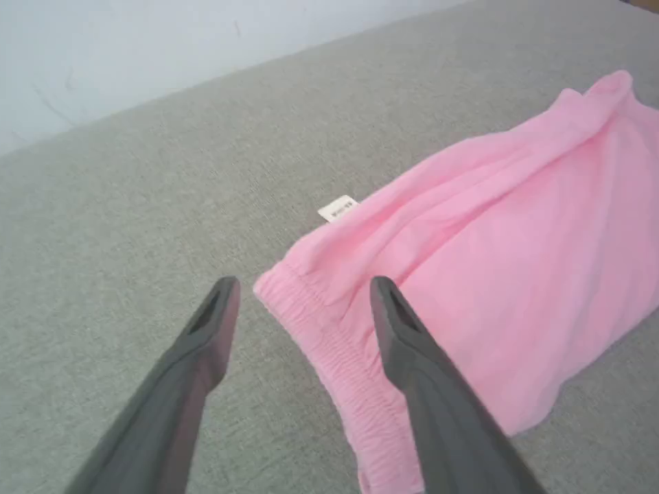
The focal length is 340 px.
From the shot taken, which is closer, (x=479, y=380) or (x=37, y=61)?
(x=479, y=380)

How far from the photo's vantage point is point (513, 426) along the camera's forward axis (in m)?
0.16

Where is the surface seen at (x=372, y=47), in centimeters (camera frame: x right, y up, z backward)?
(5.2, 24.4, -40.2)

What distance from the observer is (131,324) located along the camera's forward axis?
187 mm

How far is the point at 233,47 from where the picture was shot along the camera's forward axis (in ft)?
1.52

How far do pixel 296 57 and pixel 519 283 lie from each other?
0.35 meters

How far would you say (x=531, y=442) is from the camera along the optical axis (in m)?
0.16

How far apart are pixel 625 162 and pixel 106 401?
357 mm

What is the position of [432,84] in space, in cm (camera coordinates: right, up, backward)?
(10.4, 16.4, -33.5)

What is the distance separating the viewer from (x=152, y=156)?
0.947 ft

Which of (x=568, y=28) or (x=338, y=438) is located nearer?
(x=338, y=438)

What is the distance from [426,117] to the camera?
29.5 centimetres

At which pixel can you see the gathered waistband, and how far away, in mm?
[319,335], 171 mm

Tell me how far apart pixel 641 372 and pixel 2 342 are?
1.188ft

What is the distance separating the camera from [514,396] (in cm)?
16.6

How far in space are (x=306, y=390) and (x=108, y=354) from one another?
111mm

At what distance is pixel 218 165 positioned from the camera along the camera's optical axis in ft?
0.88
